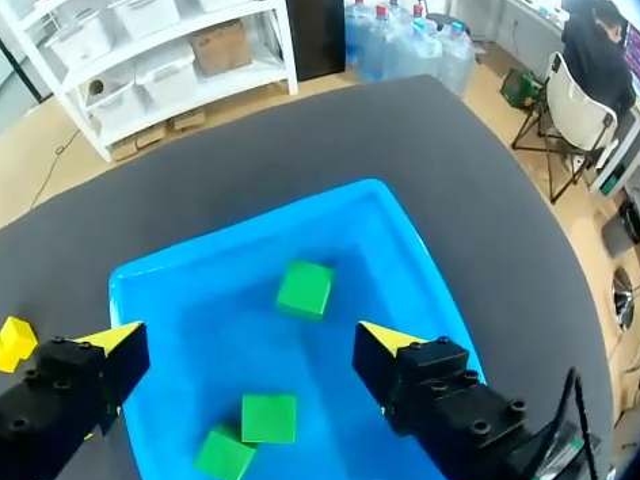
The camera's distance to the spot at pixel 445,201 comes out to twenty-four centimetres.
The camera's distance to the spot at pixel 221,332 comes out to eighteen centimetres.
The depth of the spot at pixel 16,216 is one hundred ten centimetres.
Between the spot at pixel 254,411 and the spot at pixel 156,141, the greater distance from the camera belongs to the spot at pixel 156,141.
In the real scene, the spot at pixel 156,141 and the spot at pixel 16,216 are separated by one hundred twenty-two centimetres, point to point.
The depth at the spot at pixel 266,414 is fourteen centimetres.
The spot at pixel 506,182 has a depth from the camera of twenty-five centimetres.
